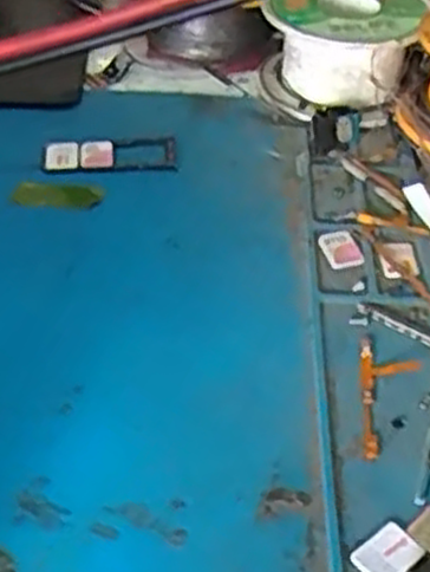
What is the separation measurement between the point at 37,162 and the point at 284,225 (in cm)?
7.5

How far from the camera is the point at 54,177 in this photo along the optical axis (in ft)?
0.842

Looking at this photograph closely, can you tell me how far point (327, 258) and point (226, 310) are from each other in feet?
0.108

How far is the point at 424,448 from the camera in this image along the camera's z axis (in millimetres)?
188

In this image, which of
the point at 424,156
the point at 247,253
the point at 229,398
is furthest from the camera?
the point at 424,156

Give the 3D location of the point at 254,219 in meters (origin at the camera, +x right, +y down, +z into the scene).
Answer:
(0.011, -0.018, 0.246)

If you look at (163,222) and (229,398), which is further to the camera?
(163,222)

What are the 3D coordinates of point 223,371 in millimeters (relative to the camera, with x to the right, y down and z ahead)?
(2, 19, 203)

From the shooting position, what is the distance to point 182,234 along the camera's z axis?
240 millimetres

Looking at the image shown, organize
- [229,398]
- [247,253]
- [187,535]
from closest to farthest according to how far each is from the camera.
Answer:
[187,535] < [229,398] < [247,253]

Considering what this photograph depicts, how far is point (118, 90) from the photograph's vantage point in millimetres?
296

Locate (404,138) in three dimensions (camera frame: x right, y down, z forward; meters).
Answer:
(0.057, -0.044, 0.270)

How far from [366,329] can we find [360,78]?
0.098 m

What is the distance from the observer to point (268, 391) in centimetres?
19.8

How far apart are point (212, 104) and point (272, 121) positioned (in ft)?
0.071

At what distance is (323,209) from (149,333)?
0.219 ft

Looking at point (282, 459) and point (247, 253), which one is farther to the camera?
point (247, 253)

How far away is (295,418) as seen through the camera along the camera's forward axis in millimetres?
192

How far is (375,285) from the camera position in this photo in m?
0.225

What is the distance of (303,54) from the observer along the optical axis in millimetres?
277

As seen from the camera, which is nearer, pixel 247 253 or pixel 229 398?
pixel 229 398

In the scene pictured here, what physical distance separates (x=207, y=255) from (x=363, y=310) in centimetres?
4.3

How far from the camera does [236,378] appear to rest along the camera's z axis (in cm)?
20.1
